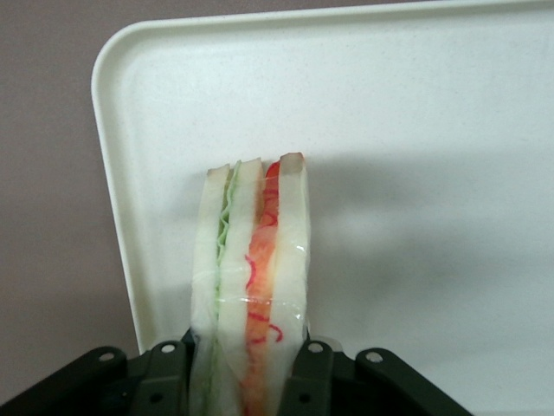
The tray near (x=415, y=113) is farther from the camera than the surface at (x=233, y=256) by 5 cm.
In camera coordinates, the surface at (x=106, y=388) has a depth of 10 cm.
The vector from the tray near (x=415, y=113) to the sandwich near (x=252, y=277) has a length of 13 cm.
